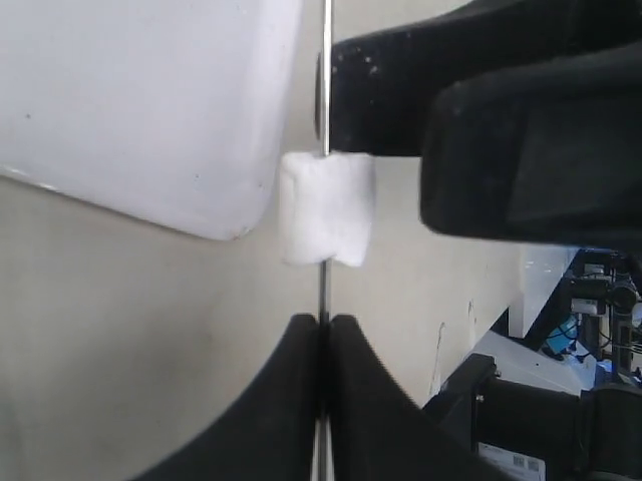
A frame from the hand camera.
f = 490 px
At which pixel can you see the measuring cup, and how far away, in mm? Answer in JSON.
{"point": null, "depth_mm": null}
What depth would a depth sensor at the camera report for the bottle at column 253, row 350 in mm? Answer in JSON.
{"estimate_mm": null}
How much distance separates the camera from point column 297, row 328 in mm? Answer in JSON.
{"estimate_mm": 106}
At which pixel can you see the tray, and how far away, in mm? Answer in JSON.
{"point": [150, 100], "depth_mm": 178}
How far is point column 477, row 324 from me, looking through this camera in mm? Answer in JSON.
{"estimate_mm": 589}
